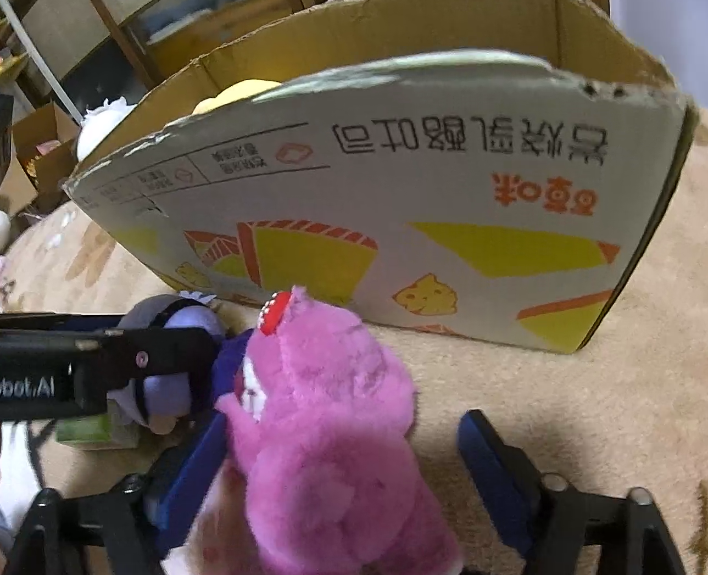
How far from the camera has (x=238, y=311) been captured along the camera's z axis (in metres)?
0.185

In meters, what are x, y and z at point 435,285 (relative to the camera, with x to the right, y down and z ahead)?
(0.027, -0.001, 0.109)

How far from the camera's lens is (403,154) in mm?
68

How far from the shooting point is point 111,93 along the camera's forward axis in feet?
3.678

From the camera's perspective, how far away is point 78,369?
67 millimetres

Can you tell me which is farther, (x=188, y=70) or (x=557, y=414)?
(x=188, y=70)

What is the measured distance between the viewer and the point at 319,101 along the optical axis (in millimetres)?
61

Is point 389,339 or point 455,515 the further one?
point 389,339

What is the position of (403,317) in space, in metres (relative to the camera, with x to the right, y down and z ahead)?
(0.020, 0.012, 0.135)

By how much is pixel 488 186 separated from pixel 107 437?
0.649 ft

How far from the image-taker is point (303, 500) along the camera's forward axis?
0.066 metres

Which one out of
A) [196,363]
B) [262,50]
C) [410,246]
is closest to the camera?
[410,246]

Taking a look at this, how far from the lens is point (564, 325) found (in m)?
0.101

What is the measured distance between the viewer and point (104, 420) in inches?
5.30

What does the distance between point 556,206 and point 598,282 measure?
0.032 metres

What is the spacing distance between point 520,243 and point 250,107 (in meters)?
0.072

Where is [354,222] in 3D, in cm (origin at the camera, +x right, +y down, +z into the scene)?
(0.0, -1.8, 9.4)

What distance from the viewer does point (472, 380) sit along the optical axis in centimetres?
12.5

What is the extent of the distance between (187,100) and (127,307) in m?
0.162

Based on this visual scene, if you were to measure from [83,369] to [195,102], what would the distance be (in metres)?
0.210

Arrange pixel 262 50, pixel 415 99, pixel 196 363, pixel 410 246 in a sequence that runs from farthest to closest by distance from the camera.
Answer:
pixel 262 50 > pixel 196 363 > pixel 410 246 > pixel 415 99

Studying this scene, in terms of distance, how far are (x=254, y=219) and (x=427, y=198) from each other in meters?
0.057

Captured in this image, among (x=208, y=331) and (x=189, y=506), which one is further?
(x=208, y=331)
